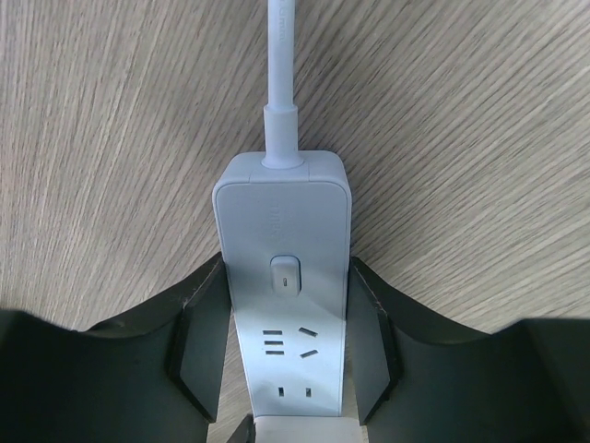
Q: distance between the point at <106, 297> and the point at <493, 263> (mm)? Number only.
224
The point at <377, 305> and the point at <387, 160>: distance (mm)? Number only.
56
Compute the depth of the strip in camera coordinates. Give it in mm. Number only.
116
